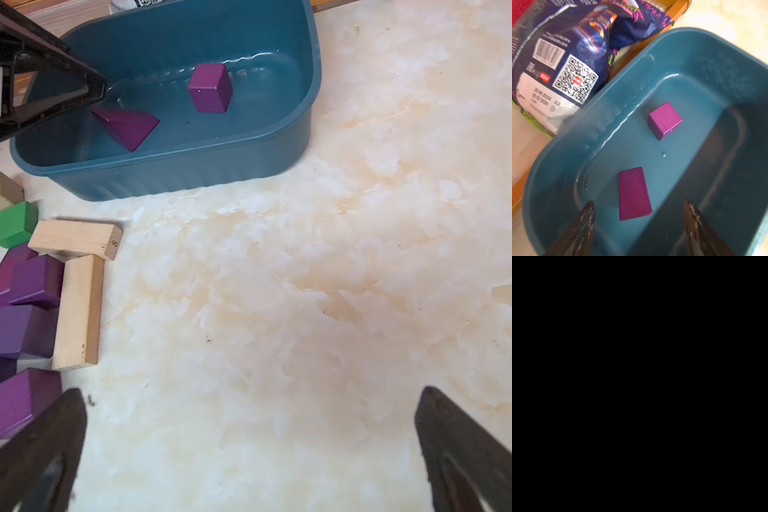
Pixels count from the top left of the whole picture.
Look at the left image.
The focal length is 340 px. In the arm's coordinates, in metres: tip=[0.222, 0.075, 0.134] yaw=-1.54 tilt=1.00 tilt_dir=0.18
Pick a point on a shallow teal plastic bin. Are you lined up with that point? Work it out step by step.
Shallow teal plastic bin: at (178, 173)
Spot straight below the gripper: (294, 417)
Gap right in the image ~ -0.075 m
Gap up in the image ~ 0.150 m
Image right, in the arm's axes = (cos(yaw), sin(yaw)) = (cos(-1.54), sin(-1.54)) = (0.031, -1.000)
Image up, in the arm's axes = (-sin(yaw), cos(yaw)) = (1.000, 0.031)
Move = gap right * image right + gap up * image up = -0.075 * (0.031, -1.000) + 0.150 * (1.000, 0.031) = (0.148, 0.080) m
New position = tip + move = (0.222, 0.075) + (0.148, 0.080) = (0.370, 0.155) m
Length of the move = sqrt(0.148**2 + 0.080**2) = 0.168 m
Lined up (within 0.02 m)? 0.168 >= 0.02, so no
